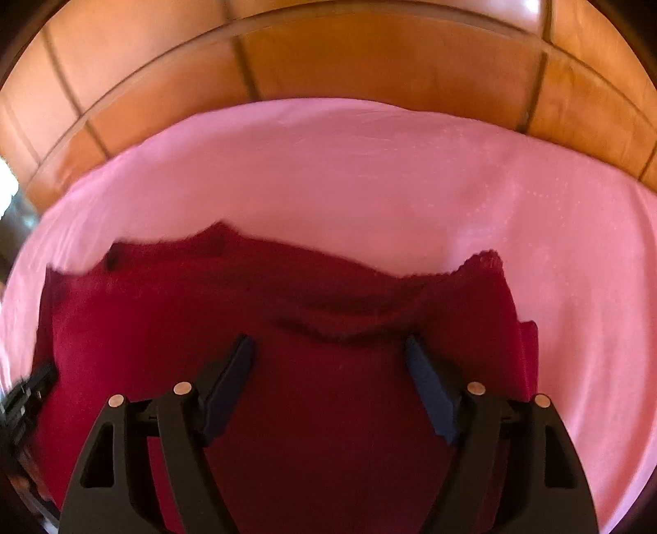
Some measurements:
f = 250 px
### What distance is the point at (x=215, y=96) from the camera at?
Roughly 0.269 m.

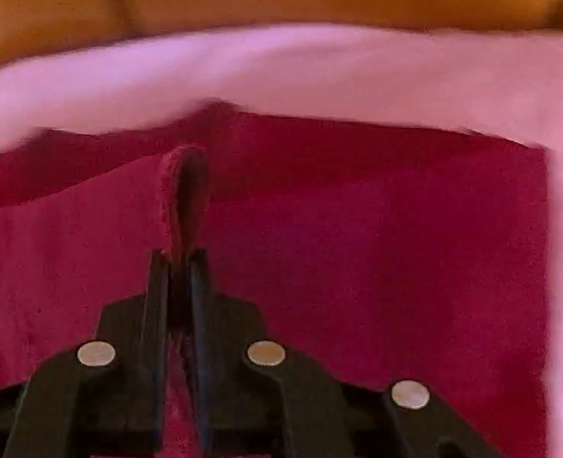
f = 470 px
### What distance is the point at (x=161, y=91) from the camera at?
Roughly 0.305 m.

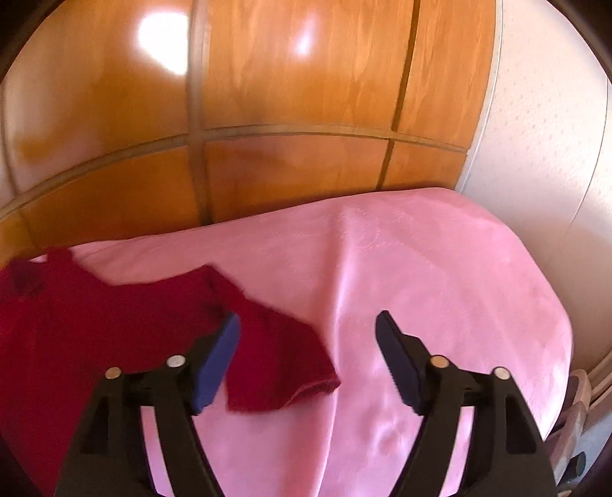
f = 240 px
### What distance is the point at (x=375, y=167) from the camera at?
Roughly 0.481 m.

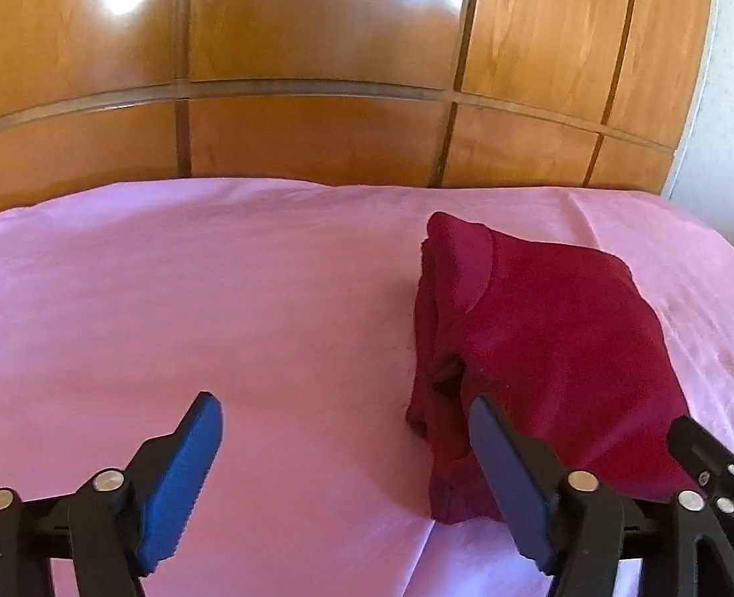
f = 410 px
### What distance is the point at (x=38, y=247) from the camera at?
Roughly 0.343 m.

